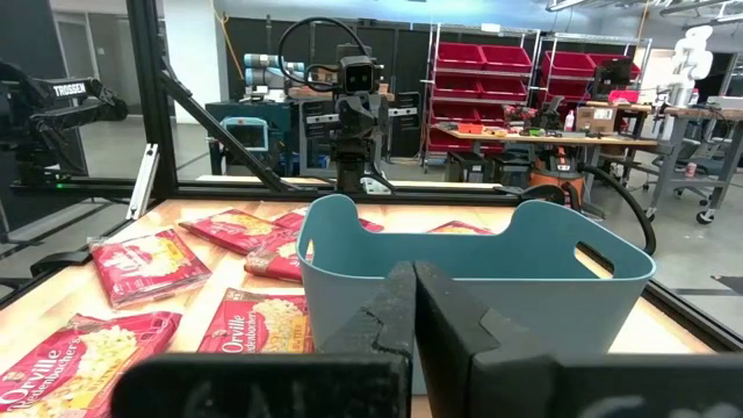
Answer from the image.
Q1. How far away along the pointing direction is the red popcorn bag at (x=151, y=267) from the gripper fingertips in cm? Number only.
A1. 30.2

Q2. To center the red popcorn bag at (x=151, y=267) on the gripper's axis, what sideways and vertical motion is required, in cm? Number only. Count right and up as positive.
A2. (-27.8, -16.6)

